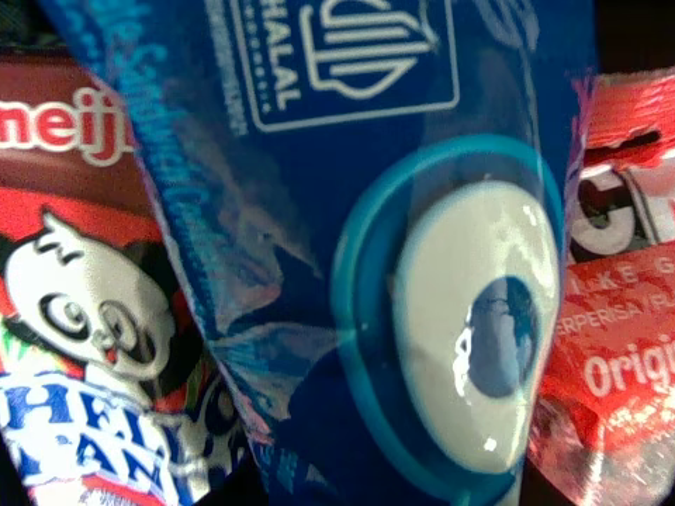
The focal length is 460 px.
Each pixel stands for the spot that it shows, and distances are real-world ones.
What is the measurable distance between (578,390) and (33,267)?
0.312ft

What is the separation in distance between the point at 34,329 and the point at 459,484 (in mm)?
70

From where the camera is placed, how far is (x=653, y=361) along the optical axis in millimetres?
81

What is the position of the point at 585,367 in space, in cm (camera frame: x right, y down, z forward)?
(4.7, 2.2, 8.2)

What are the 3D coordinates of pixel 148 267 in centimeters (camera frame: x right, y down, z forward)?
(-2.7, 0.2, 6.9)

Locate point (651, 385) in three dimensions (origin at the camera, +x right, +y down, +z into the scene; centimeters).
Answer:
(6.0, 2.6, 8.1)

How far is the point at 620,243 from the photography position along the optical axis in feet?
0.26

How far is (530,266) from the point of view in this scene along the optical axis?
0.171ft

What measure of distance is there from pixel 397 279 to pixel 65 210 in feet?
0.16

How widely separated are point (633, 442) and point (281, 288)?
0.08 metres

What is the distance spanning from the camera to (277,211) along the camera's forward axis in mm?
49

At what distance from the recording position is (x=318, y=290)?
50 millimetres

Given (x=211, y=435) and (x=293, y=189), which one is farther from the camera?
(x=211, y=435)

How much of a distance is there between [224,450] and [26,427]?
0.04 metres

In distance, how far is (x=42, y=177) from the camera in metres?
0.07

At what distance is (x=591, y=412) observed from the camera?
84 mm

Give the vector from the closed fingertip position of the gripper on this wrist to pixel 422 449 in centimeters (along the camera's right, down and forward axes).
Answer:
(0.1, -1.0, -4.1)

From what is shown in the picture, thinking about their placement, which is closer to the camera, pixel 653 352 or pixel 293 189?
pixel 293 189

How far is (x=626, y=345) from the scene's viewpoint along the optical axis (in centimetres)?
8.1

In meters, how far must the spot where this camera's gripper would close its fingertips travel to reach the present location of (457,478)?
0.04

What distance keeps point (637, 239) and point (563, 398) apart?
0.03 meters

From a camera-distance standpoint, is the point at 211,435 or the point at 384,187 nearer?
the point at 384,187

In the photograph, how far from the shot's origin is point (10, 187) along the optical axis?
0.222ft

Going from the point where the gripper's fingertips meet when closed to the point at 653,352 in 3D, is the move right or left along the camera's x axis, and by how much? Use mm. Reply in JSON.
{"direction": "right", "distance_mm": 51}
